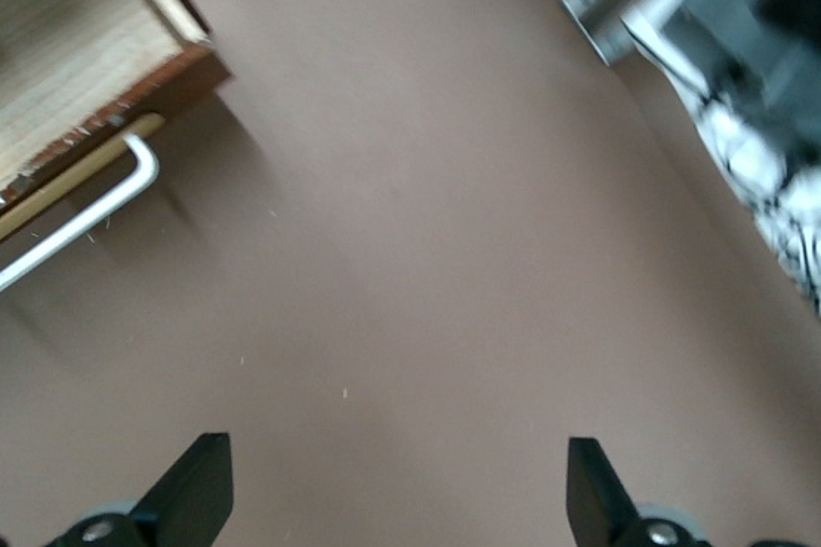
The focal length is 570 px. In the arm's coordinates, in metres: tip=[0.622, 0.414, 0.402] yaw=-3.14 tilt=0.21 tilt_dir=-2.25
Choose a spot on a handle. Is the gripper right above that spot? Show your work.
Handle: at (141, 178)
Where the gripper would land: (375, 321)
Offset right in the picture ≈ -0.163 m
Offset up in the picture ≈ 0.116 m
Picture right, in the arm's axes = (cos(yaw), sin(yaw)) = (cos(-3.14), sin(-3.14)) = (-1.000, -0.002)
Picture up, in the arm's axes = (-sin(yaw), cos(yaw)) = (0.002, -1.000)
Move = offset right · picture right + offset up · picture up = -0.163 · (-1.000, -0.002) + 0.116 · (0.002, -1.000) = (0.163, -0.116) m
New position = tip + move = (0.622, 0.414) + (0.163, -0.116) = (0.785, 0.298) m
Distance to move = √(0.163² + (-0.116)²) = 0.200 m
Lined up (within 0.02 m)? 0.200 ≥ 0.02, so no
